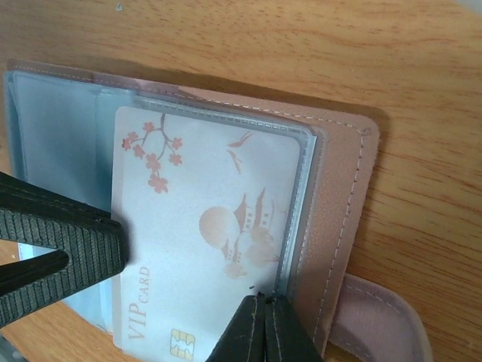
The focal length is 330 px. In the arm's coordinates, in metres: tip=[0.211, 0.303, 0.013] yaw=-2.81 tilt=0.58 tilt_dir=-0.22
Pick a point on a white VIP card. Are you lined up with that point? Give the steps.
White VIP card: at (203, 187)
Spot straight below the gripper: (275, 303)
Gap right in the image ≈ -0.017 m
Gap up in the image ≈ 0.037 m
Image right, in the arm's axes = (cos(yaw), sin(yaw)) = (cos(-2.81), sin(-2.81)) = (-0.946, -0.326)
Image up, in the arm's axes = (-sin(yaw), cos(yaw)) = (0.326, -0.946)
Move = gap right * image right + gap up * image up = -0.017 * (-0.946, -0.326) + 0.037 * (0.326, -0.946) = (0.028, -0.029) m
New position = tip + move = (0.211, 0.303) + (0.028, -0.029) = (0.239, 0.274) m
Distance to move = sqrt(0.028^2 + (-0.029)^2) = 0.040 m
Lined up (within 0.02 m)? 0.040 >= 0.02, so no
